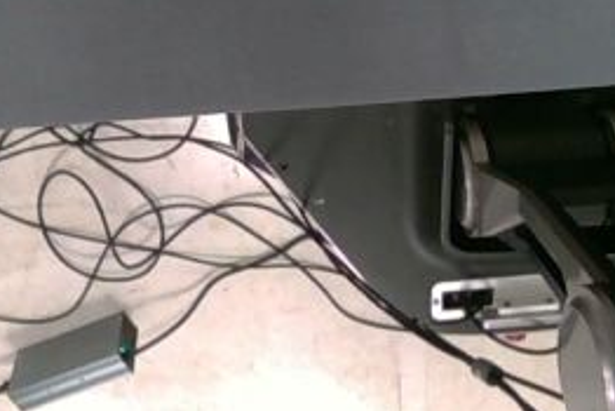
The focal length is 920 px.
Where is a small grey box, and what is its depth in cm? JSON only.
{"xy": [59, 365], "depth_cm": 144.7}
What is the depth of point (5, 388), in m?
1.576
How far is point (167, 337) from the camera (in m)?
1.516
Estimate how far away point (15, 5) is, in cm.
25.7
